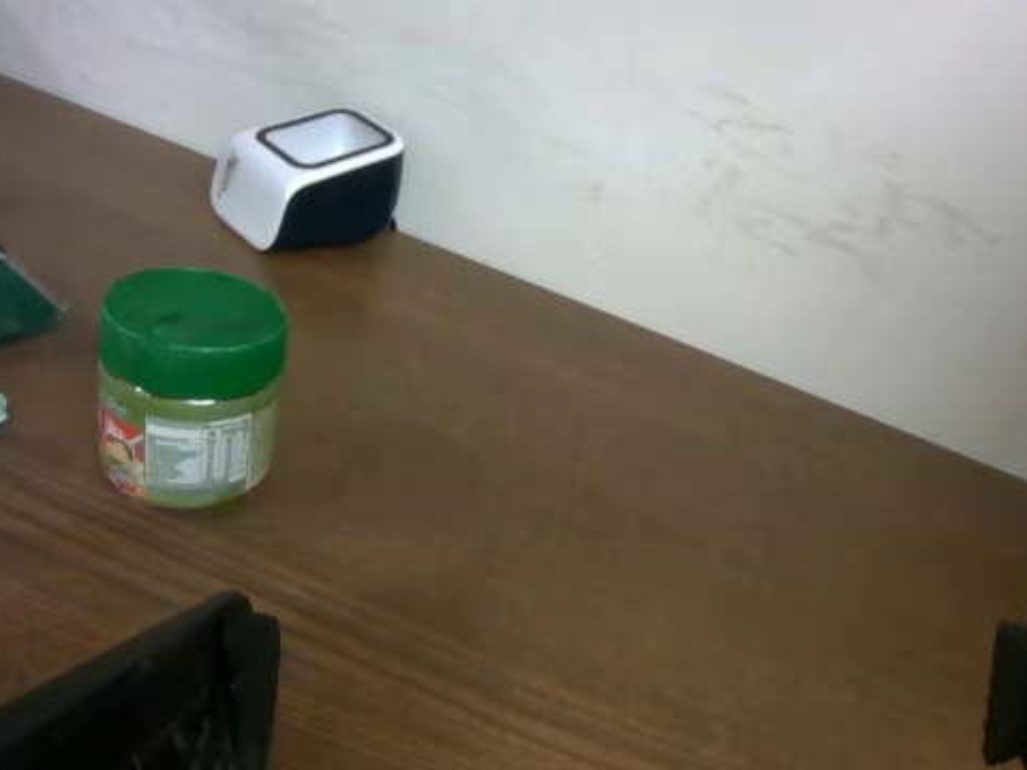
Would you be wrong to say the jar is in neither the centre nor the right of the picture?

No

If this photo were flipped left-to-right, on which side would the jar appear, left or right?

Right

